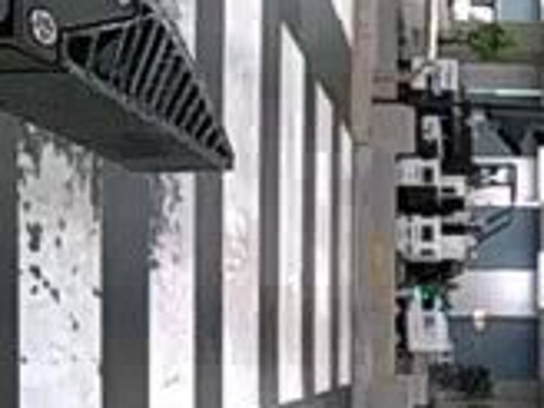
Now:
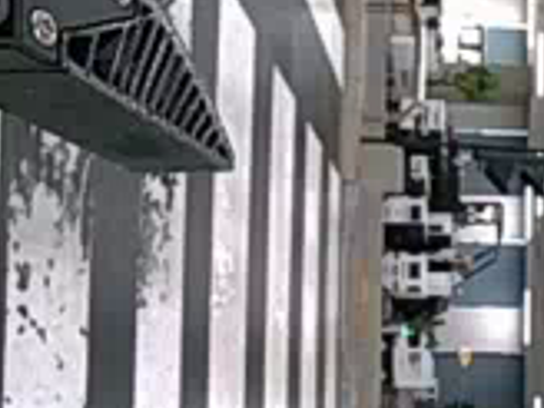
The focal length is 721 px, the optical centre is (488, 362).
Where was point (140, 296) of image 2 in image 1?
[153, 258]
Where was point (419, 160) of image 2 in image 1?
[431, 121]
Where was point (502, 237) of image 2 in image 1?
[516, 199]
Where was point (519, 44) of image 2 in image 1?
[532, 0]
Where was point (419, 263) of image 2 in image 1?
[432, 226]
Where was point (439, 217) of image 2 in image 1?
[452, 179]
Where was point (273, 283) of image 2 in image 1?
[285, 246]
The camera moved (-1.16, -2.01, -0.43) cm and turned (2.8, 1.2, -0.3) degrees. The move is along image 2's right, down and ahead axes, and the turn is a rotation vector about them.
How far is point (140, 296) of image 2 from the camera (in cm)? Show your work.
Match in image 1: (153, 258)
Lens distortion: small
Corrected for the turn = (153, 258) rotated by (-2.8, -1.2, 0.3) degrees = (137, 291)
Disparity in y = 291 - 296 = -5 px, too small to triangulate
Depth by eye ≈ 254.3 cm
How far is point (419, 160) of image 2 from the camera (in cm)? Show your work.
Match in image 1: (431, 121)
Lens distortion: small
Corrected for the turn = (431, 121) rotated by (-2.8, -1.2, 0.3) degrees = (418, 159)
Disparity in x = 418 - 419 = -1 px, too small to triangulate
Depth by eye ≈ 971.4 cm
